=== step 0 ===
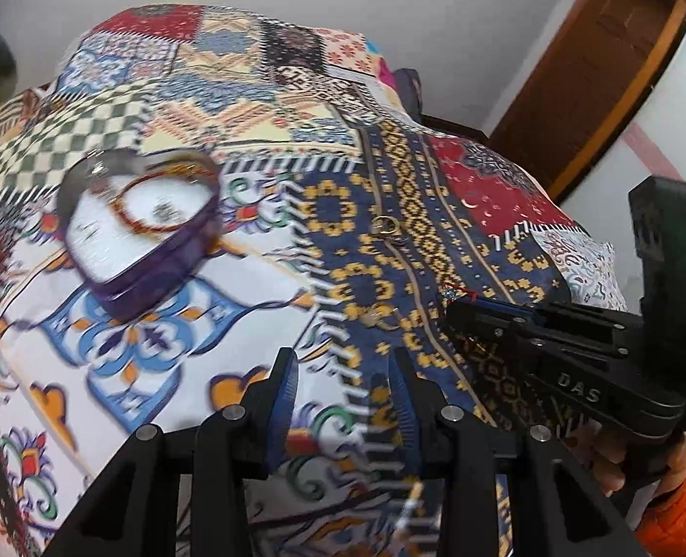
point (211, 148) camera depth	17.9cm
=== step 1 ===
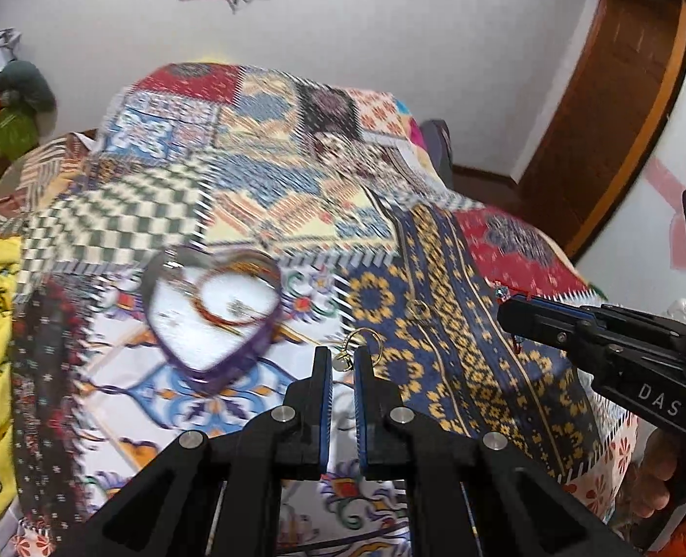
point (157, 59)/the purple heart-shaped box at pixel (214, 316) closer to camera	The purple heart-shaped box at pixel (214, 316)
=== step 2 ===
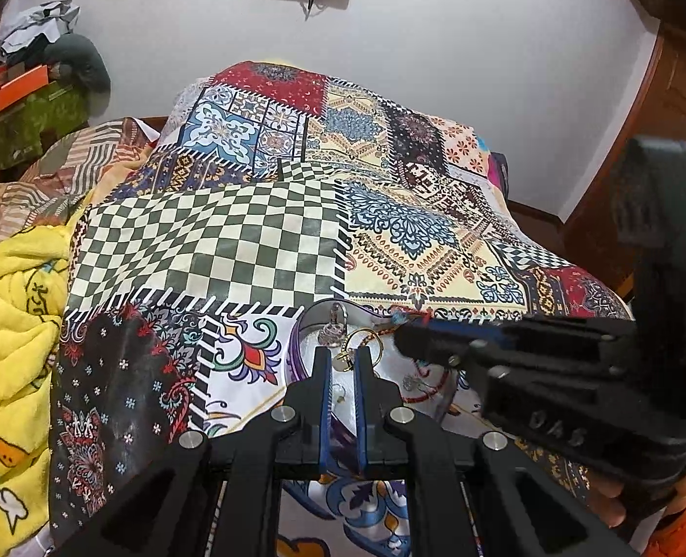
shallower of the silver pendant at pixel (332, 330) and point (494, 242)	The silver pendant at pixel (332, 330)
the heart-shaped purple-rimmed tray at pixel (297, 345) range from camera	15.6cm
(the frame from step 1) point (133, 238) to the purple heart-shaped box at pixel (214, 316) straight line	11.7cm
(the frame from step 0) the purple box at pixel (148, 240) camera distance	12.0cm
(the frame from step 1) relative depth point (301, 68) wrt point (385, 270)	87.2cm
